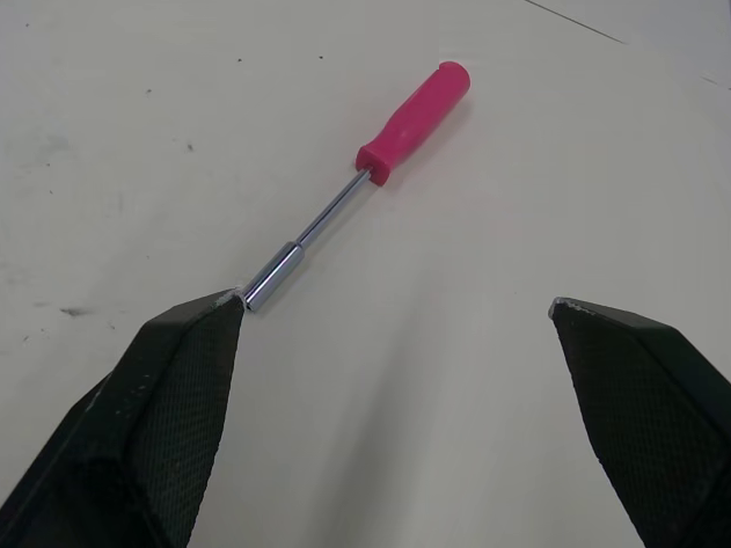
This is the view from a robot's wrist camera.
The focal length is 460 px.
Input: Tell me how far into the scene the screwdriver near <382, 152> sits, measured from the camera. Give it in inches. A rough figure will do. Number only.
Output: 8
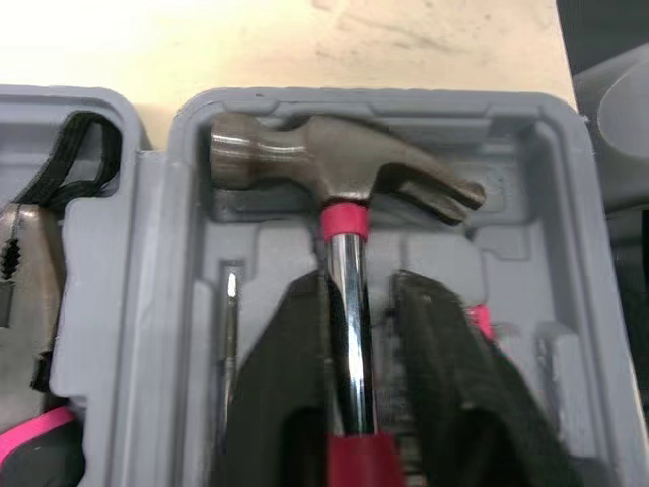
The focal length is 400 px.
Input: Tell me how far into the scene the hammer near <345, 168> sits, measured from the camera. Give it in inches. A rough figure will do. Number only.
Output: 4
